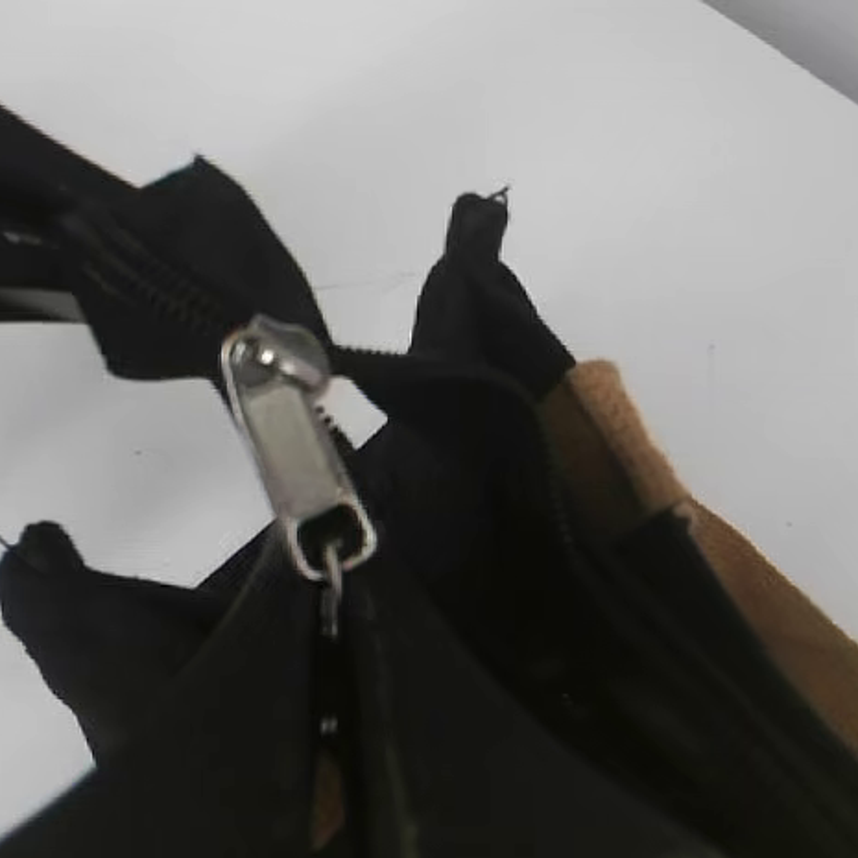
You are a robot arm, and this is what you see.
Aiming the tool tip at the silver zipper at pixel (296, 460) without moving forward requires 4 mm to the left and 22 mm up.
